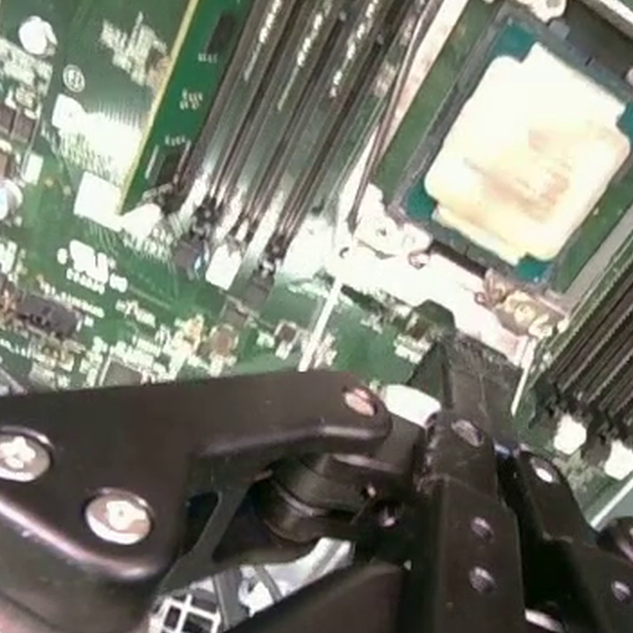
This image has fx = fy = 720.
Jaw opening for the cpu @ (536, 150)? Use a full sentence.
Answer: Measured across, the cpu @ (536, 150) comes to 1.7 in.
